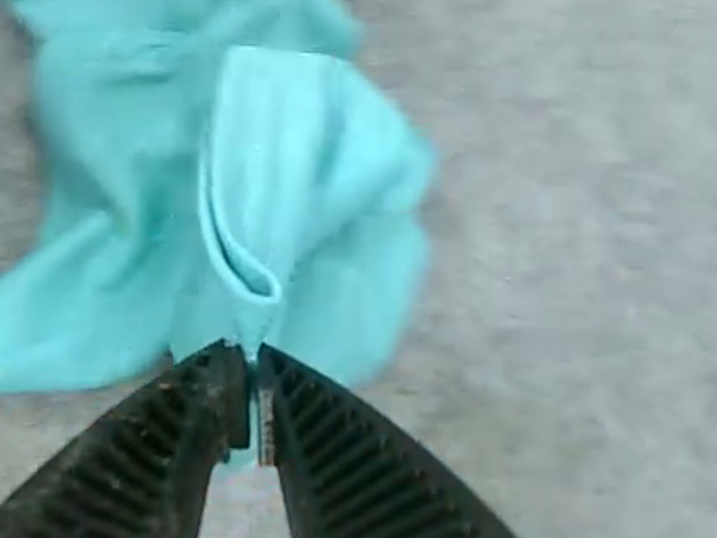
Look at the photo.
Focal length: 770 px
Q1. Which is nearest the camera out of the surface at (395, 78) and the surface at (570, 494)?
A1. The surface at (395, 78).

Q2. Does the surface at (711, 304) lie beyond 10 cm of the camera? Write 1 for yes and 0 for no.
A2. 1

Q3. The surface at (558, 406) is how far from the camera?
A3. 31.3 cm.

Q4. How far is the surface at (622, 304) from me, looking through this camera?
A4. 31.3 cm.

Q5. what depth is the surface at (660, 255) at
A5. 31.3 cm.

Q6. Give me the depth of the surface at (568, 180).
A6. 29.3 cm.

